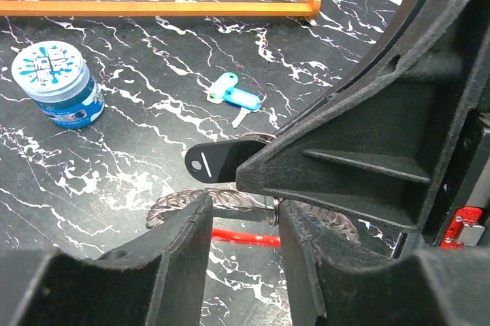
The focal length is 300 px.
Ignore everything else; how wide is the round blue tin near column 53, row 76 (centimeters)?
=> About 6.2 centimeters, judging by the image.
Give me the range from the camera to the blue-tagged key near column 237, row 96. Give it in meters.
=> Somewhere near 0.374 meters.
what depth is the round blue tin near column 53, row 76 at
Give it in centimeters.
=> Its depth is about 28.0 centimeters.
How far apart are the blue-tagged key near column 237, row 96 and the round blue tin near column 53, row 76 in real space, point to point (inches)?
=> Roughly 7.8 inches.
